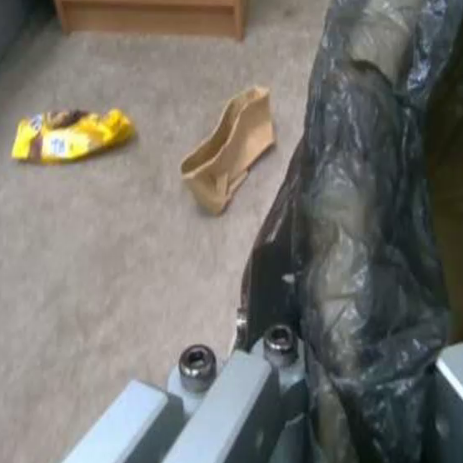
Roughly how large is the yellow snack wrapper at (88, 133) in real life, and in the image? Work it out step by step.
True size ≈ 18.8 cm
Edges: (14, 142), (133, 128)
Size in pixels = √((133 − 14)² + (142 − 128)²) = 120 px
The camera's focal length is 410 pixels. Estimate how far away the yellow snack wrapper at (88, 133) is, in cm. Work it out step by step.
Depth = focal length × true size ÷ size in pixels = 410 × 18.8 ÷ 120 = 64.2 cm
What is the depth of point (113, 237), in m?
0.568
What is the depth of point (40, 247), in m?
0.559
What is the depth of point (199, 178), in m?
0.550
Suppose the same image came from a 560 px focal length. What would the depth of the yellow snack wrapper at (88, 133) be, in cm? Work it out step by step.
Depth = focal length × true size ÷ size in pixels = 560 × 18.8 ÷ 120 = 87.7 cm
